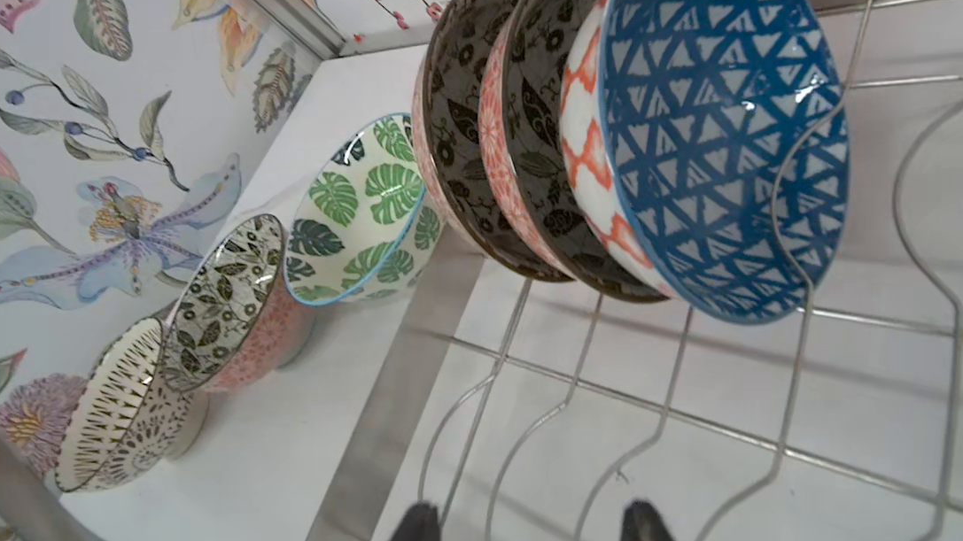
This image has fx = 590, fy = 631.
range to the bowl seen at (364, 228) from gripper tips (cm)	33
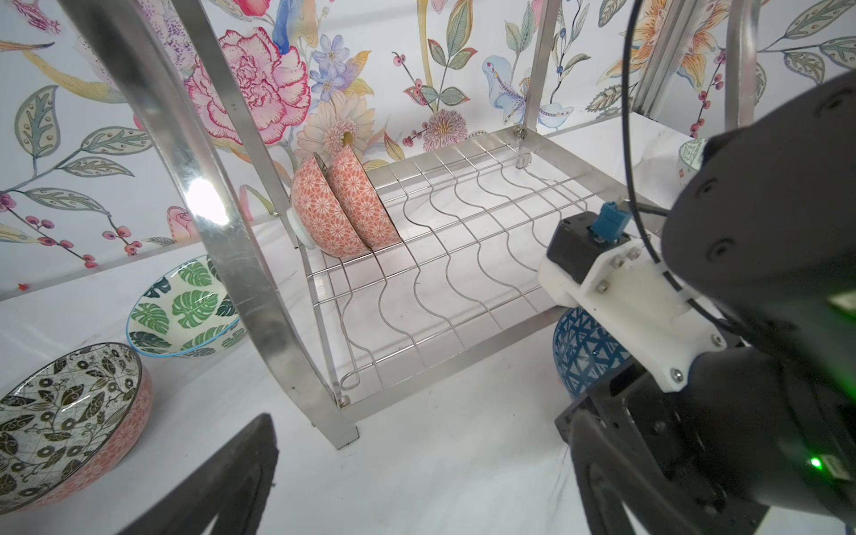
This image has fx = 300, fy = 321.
range to the dish rack seen at (420, 307) from gripper tips (cm)	24
